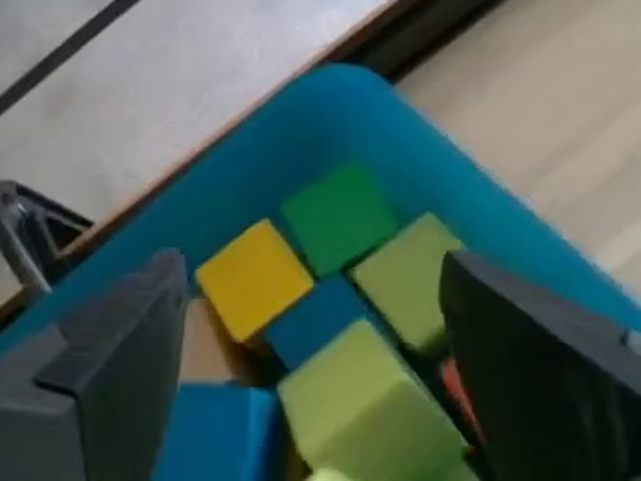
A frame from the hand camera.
<question>In a mirror-image copy of this photo, is the yellow block at (253,277) to the left or right of the pale yellow-green block at (372,428)?</question>
<answer>right</answer>
<question>To guard the pale yellow-green block at (372,428) against a sideways collision with the yellow block at (253,277), on which side of the pale yellow-green block at (372,428) should a bumper go, right or left?</question>
<answer>left</answer>
